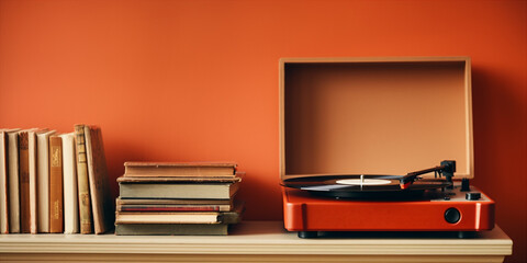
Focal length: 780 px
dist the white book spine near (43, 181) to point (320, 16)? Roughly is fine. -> It's about 2 feet.
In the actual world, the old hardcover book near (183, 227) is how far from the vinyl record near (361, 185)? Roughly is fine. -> Straight line: 1 foot.
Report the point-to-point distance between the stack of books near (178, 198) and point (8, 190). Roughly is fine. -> It comes to 1 foot.
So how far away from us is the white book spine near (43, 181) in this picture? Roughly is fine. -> It's about 5 feet away.
